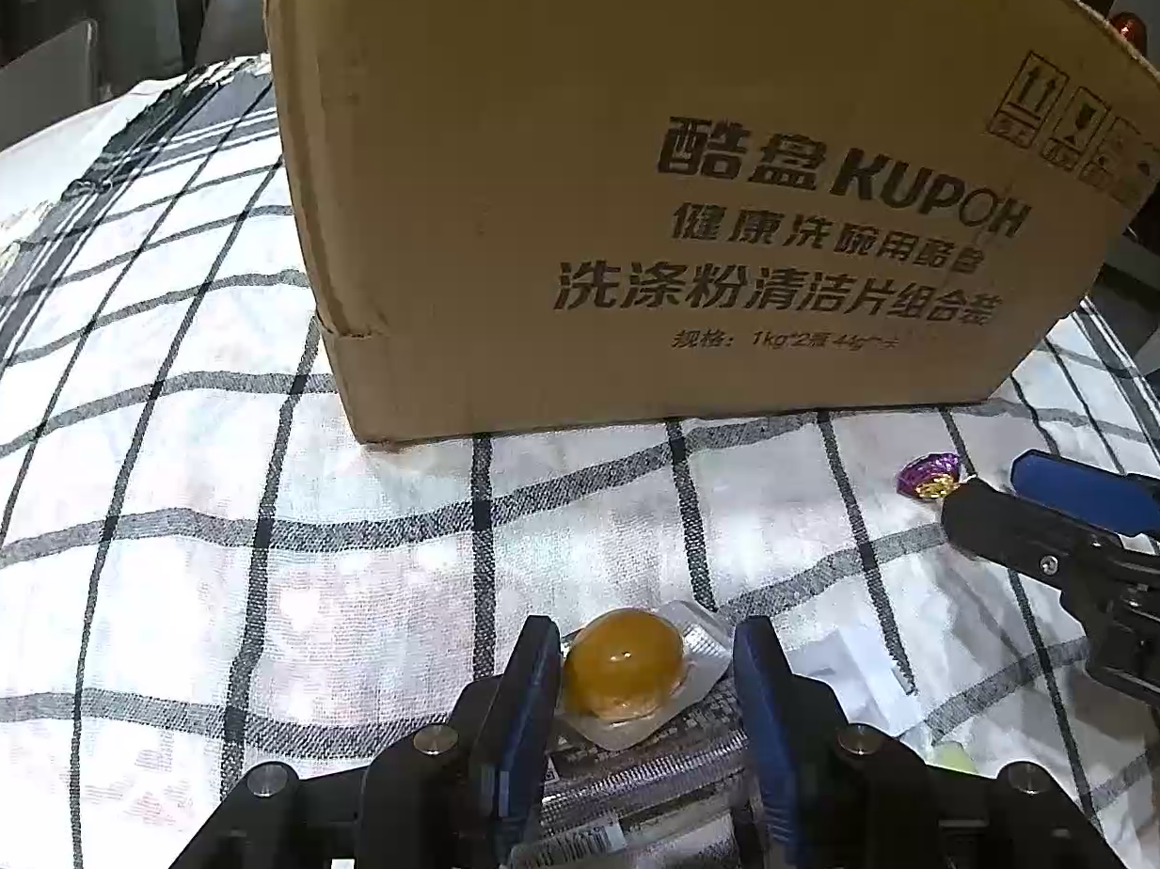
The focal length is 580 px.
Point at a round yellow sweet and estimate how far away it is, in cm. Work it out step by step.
Location: (624, 662)
Edge pixels: (623, 608), (623, 719)
Size in the image = 719 - 608 = 111 px
Physical size ≈ 2.3 cm
Depth = focal length * physical size / size in the image = 580 * 2.3 / 111 = 12.0 cm
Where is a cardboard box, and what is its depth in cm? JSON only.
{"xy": [644, 132], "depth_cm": 8.6}
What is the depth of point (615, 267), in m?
0.113
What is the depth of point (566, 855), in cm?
9.5
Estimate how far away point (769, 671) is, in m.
0.094
